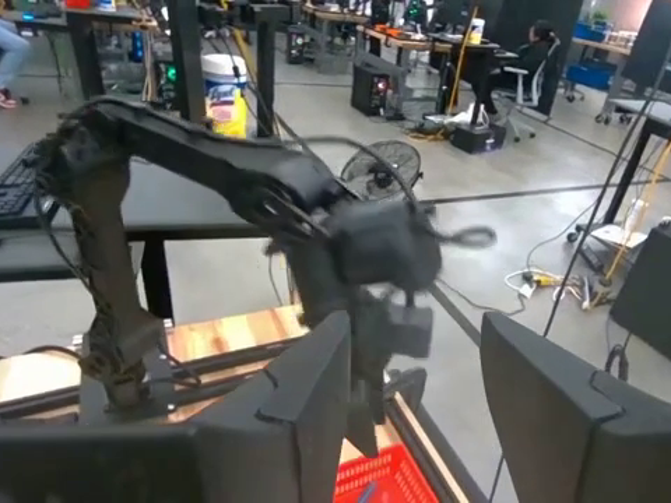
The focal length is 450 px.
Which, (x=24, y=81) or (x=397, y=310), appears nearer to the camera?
(x=397, y=310)

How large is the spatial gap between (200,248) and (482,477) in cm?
181.0

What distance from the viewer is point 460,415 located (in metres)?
1.766

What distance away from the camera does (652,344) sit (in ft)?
7.124

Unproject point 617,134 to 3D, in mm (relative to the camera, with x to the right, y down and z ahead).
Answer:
(3712, -1541, 5614)

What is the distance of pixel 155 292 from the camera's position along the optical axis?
1593 mm

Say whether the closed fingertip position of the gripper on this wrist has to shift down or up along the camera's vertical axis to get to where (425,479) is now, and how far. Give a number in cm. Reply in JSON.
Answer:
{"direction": "down", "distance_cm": 30.3}

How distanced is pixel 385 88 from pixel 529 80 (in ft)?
5.159

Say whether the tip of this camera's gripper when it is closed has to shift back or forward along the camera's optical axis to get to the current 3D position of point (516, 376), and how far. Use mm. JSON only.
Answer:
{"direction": "back", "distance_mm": 26}

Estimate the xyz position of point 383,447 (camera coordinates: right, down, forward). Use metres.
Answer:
(0.073, 0.293, 0.667)

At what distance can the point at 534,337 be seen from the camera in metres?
0.085

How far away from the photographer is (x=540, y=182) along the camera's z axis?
157.49 inches

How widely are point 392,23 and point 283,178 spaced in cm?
575.0

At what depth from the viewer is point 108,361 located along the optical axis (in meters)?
0.626

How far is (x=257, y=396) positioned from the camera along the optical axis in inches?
2.59

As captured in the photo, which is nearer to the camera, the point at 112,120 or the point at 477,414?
the point at 112,120

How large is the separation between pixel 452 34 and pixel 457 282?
3.028 m

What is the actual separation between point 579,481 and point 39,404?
31.00 inches

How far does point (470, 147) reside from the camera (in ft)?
14.760

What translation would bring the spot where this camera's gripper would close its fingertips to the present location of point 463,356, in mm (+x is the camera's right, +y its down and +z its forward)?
(577, 472, 1947)

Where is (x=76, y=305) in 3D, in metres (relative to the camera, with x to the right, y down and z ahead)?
(-1.172, 0.245, 2.155)

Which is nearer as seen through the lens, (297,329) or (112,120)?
(112,120)

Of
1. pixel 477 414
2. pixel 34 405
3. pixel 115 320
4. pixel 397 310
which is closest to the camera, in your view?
pixel 397 310

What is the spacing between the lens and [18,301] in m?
2.146

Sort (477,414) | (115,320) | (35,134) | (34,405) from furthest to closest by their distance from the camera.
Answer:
(35,134)
(477,414)
(34,405)
(115,320)

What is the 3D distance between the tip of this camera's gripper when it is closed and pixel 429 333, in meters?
0.298

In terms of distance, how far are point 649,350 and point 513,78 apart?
134.46 inches
